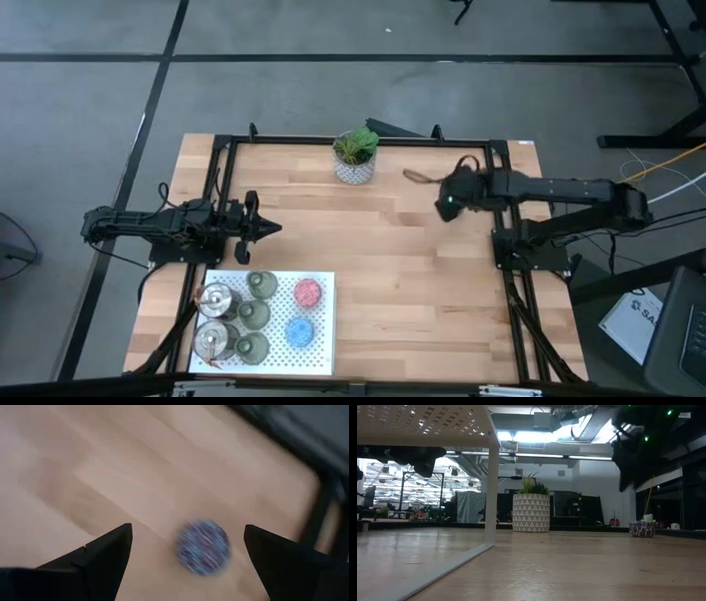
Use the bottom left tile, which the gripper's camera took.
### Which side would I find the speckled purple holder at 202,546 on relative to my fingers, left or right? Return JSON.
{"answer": "right"}

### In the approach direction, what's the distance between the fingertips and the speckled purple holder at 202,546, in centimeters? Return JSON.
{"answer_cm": 8.1}

